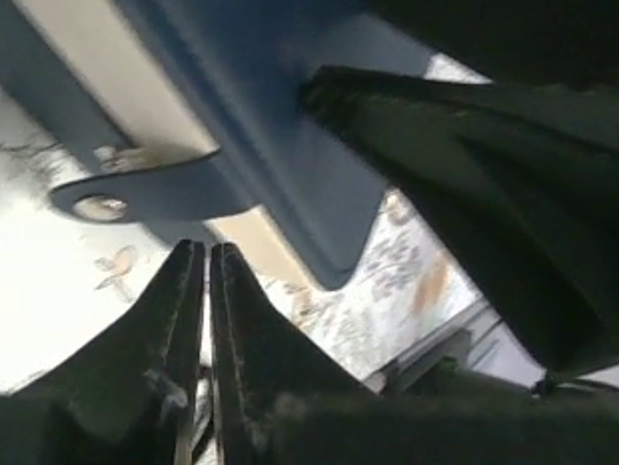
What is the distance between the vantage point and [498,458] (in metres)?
0.04

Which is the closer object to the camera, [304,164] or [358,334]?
[304,164]

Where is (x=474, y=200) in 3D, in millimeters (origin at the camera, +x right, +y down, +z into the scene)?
(33, -7, 164)

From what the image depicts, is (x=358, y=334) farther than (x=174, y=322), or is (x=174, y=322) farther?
(x=358, y=334)

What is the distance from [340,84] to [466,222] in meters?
0.04

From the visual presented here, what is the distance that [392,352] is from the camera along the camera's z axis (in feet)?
1.55

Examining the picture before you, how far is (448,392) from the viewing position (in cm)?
53.4

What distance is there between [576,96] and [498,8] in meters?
0.04

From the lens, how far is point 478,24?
0.18 m

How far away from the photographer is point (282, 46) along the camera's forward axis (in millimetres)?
150

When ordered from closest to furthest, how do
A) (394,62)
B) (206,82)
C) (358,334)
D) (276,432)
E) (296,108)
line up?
(276,432)
(206,82)
(296,108)
(394,62)
(358,334)

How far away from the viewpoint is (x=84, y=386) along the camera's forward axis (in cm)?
8.1

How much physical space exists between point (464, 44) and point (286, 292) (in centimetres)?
15.1

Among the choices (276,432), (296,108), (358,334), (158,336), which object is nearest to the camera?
(276,432)

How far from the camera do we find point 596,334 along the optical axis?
0.16 meters

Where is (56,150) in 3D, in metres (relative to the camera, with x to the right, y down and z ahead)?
(-0.058, -0.019, 0.173)

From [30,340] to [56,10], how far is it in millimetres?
94

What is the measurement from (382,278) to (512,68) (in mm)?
247

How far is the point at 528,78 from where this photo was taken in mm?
186

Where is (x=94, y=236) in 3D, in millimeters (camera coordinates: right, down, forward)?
(-55, 1, 193)

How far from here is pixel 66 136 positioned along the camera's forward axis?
0.535 ft

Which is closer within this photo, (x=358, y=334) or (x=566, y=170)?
(x=566, y=170)

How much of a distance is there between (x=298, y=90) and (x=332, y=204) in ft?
0.13
